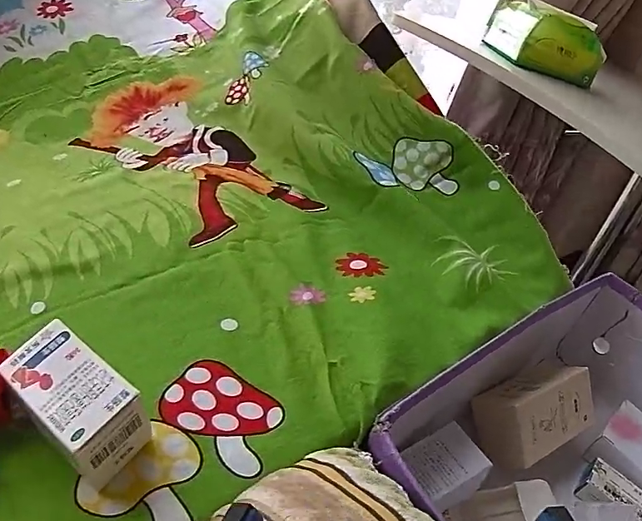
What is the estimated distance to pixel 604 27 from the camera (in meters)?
0.935

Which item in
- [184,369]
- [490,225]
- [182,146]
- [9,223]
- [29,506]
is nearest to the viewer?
[29,506]

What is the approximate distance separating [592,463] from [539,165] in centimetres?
93.7

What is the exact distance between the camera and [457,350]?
309 mm

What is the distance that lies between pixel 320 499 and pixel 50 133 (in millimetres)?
437

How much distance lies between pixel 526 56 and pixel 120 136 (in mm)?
470

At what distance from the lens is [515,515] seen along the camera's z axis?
31.3 cm

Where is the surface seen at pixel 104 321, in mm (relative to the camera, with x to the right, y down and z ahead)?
(-130, 30, 287)

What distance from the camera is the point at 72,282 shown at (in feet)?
1.007

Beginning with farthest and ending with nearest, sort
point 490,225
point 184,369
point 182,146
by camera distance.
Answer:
point 182,146 → point 490,225 → point 184,369

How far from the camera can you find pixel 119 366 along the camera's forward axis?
263 mm

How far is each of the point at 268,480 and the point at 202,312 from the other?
0.126 m

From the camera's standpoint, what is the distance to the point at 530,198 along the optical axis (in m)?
1.236

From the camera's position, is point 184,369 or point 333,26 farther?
point 333,26

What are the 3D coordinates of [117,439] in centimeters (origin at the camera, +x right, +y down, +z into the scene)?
(-9.1, 7.3, 20.2)

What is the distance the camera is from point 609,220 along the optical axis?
31.50 inches

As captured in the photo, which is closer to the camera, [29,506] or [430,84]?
[29,506]

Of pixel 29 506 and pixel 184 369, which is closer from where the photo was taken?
pixel 29 506

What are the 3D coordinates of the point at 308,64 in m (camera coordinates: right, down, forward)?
(-0.017, -0.196, 0.485)

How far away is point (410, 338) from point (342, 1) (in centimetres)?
36.2

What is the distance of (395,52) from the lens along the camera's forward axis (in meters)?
0.462

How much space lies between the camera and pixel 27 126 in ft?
1.463

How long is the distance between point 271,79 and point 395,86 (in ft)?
0.380
